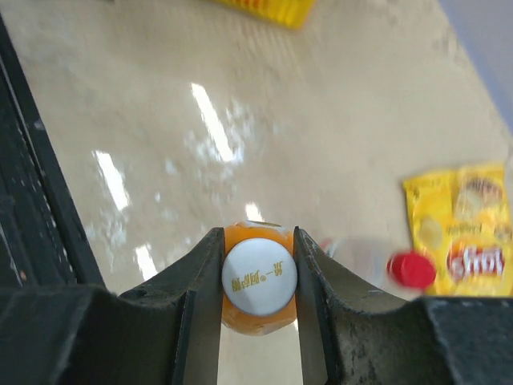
Ignore everything else; how wide is the red cap?
1.3 in.
Report the depth value at the yellow crisp bag.
19.5 in.
I want to know how far the small orange juice bottle at (259,278) is from the yellow crisp bag at (458,208).
18.9 in.
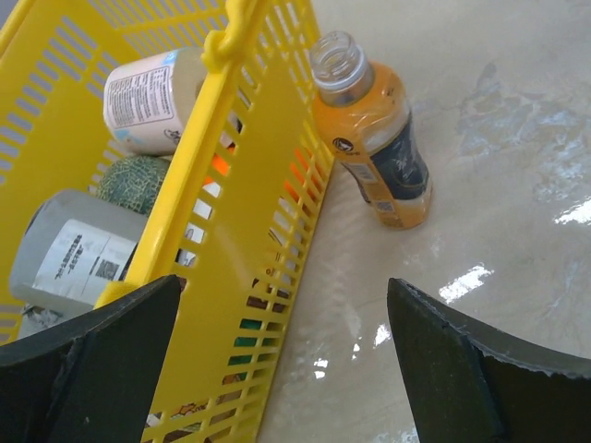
Ignore everything else; how wide is the bottle at (360,106)?
2.3 in.
Report the depth value at the bottle at (360,106).
8.3 in.
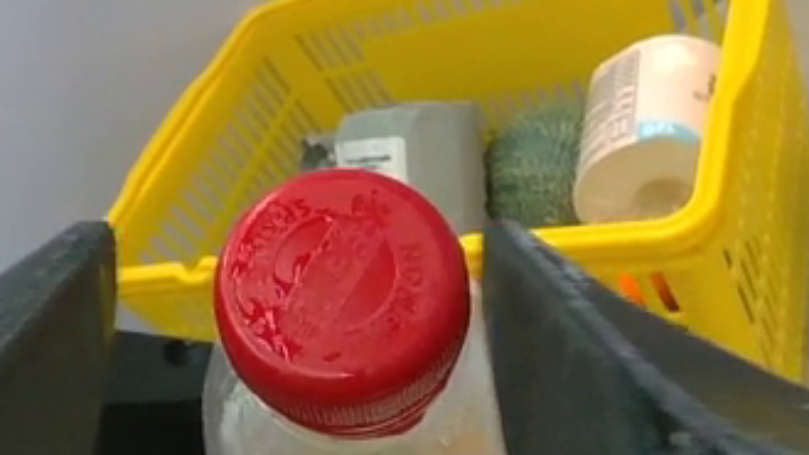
Report the depth value at the red cap.
4.7 in.
